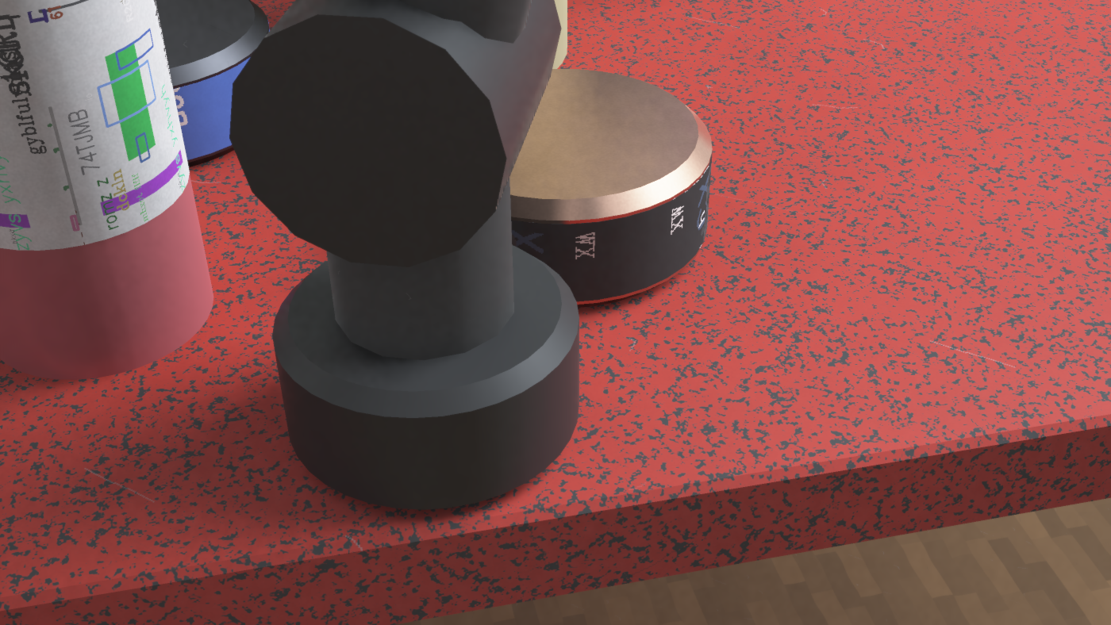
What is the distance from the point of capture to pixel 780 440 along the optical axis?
32.1 cm

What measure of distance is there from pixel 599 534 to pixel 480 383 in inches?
2.03

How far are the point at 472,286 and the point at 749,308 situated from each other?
107 mm

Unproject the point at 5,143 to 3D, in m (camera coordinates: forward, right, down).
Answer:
(0.302, -0.125, -0.038)

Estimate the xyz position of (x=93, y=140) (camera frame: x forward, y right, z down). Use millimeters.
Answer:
(309, -107, -40)

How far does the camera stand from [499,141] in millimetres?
245

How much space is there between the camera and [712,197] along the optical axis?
0.41 meters

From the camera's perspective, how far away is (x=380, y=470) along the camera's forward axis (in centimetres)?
29.2

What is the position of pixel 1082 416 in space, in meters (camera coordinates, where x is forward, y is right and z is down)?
(0.328, 0.130, 0.026)

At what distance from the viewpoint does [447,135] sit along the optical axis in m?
0.25

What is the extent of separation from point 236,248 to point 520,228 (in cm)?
9.6

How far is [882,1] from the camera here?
534 millimetres

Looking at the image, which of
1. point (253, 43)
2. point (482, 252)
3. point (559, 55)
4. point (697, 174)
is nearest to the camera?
point (482, 252)

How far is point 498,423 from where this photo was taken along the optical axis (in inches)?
11.38

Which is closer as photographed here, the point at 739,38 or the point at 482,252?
the point at 482,252

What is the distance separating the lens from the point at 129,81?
0.31m

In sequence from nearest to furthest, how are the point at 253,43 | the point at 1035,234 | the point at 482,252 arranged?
the point at 482,252 < the point at 1035,234 < the point at 253,43

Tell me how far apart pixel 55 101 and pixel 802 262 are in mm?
205

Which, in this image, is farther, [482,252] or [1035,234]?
[1035,234]

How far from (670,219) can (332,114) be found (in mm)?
132

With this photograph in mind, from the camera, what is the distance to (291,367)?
29.4 cm

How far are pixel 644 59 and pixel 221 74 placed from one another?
0.16 metres
